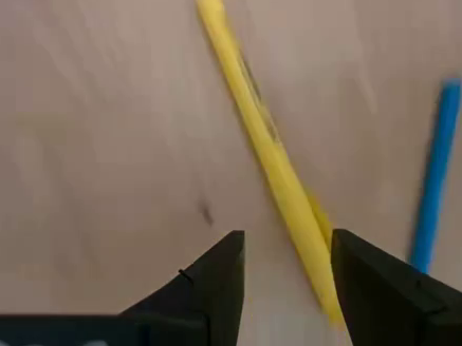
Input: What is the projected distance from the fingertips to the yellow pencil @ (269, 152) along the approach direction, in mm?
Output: around 33 millimeters
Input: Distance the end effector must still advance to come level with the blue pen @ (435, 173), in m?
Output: around 0.05 meters
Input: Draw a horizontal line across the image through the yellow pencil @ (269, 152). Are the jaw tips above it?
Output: nope
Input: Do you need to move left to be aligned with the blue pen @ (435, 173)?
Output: nope
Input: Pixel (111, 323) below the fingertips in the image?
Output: yep
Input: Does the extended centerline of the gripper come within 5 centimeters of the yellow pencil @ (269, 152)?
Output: yep
